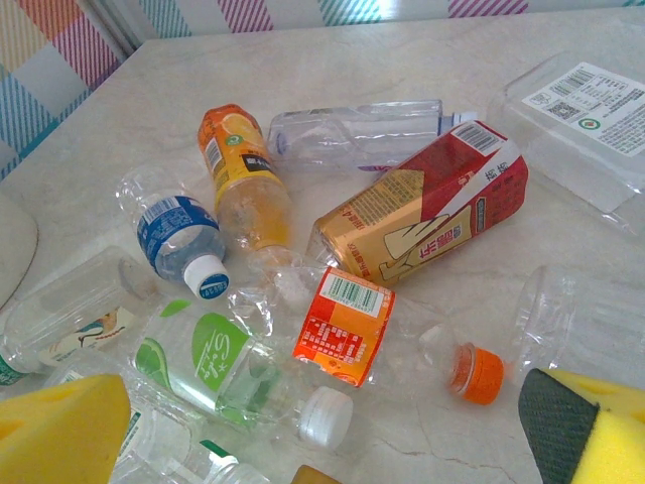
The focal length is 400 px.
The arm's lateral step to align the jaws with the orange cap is eighty-eight millimetres right.
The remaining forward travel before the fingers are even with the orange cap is ninety-three millimetres.
